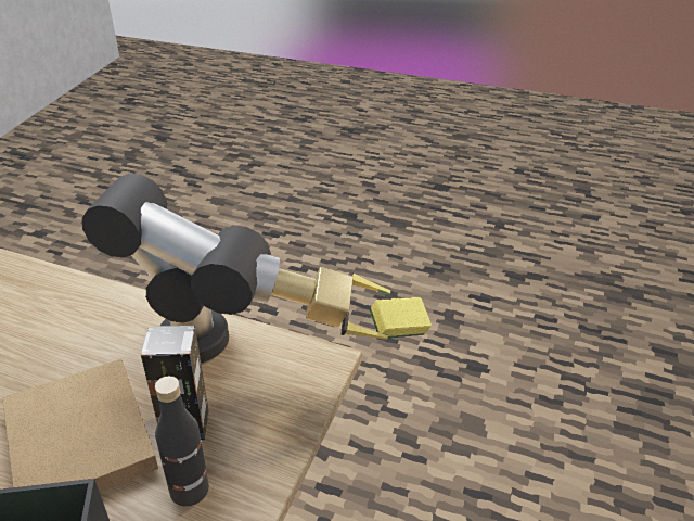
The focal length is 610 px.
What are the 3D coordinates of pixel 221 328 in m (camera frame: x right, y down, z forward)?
(-0.242, 0.130, 1.167)

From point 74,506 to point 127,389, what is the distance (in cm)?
24.7

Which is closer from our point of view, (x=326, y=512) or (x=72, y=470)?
(x=72, y=470)

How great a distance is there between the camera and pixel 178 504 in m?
0.903

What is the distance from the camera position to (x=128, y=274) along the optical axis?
2.717 m

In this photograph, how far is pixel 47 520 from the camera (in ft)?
2.711

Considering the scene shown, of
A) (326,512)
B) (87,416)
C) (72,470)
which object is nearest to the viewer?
(72,470)

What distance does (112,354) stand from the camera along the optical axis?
115.1 centimetres

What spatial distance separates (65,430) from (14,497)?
0.593ft

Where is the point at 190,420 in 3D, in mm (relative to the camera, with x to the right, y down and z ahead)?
(-216, 220, 833)

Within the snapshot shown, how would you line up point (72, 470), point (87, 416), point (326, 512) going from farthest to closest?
point (326, 512) → point (87, 416) → point (72, 470)

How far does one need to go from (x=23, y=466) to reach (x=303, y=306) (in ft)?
5.557

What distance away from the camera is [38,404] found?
3.292 feet

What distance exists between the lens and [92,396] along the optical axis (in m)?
1.021

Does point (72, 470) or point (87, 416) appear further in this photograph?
point (87, 416)

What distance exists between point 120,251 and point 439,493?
1.314 m

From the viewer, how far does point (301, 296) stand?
1.009 m

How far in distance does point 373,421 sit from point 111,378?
1.204m

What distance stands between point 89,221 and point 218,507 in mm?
495

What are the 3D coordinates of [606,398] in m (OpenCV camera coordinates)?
(0.919, 0.490, 2.211)

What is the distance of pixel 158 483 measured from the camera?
0.932m

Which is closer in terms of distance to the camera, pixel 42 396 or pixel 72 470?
pixel 72 470

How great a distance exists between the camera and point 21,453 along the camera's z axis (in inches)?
36.44
